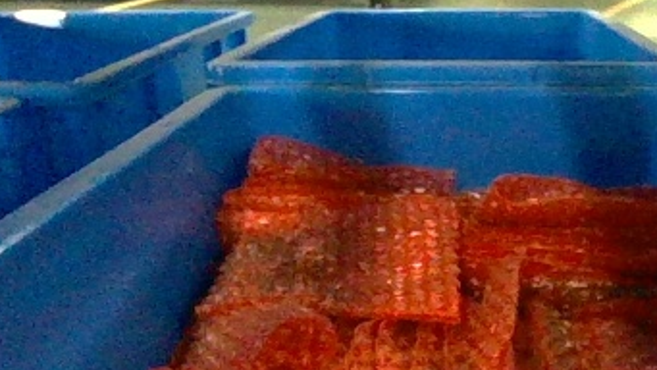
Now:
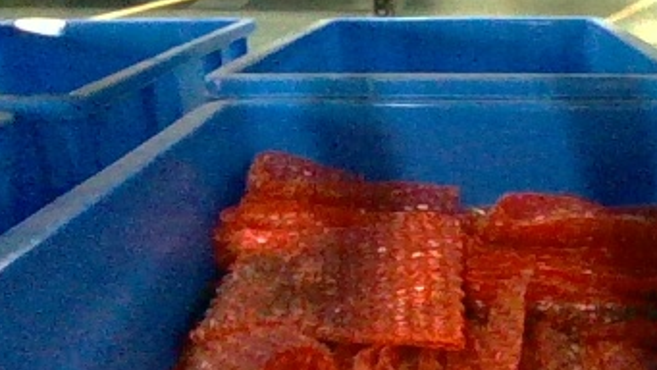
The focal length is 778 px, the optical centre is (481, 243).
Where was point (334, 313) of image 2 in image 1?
[334, 289]
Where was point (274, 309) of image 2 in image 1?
[276, 285]
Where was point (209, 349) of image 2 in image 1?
[214, 323]
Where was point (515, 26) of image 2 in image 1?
[510, 17]
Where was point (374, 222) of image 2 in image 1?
[373, 203]
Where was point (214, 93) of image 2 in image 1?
[216, 80]
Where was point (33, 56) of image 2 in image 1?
[35, 46]
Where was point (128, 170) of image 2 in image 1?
[135, 150]
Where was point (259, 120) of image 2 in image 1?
[259, 107]
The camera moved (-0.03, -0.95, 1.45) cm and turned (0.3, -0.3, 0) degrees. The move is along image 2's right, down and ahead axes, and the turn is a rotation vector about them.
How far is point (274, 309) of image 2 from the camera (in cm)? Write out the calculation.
Match in image 1: (276, 285)
Lens distortion: small
Corrected for the turn = (276, 285) rotated by (-0.3, 0.3, 0) degrees = (280, 289)
Disparity in y = 289 - 309 = -20 px
Pixels from centre = 289 - 243 = 46 px
Depth = (focal length × move down - pixels from centre × move ahead) / disparity = (778 × (-0.95) - 46 × 1.45) / (-20) = (-739.1 - 66.7) / (-20) = -805.8 / (-20) = 40.3 cm
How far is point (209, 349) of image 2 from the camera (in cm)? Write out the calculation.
Match in image 1: (214, 323)
Lens distortion: small
Corrected for the turn = (214, 323) rotated by (-0.3, 0.3, 0) degrees = (218, 327)
Disparity in y = 327 - 349 = -22 px
Pixels from centre = 327 - 243 = 84 px
Depth = (focal length × move down - pixels from centre × move ahead) / disparity = (778 × (-0.95) - 84 × 1.45) / (-22) = (-739.1 - 121.8) / (-22) = -860.9 / (-22) = 39.1 cm
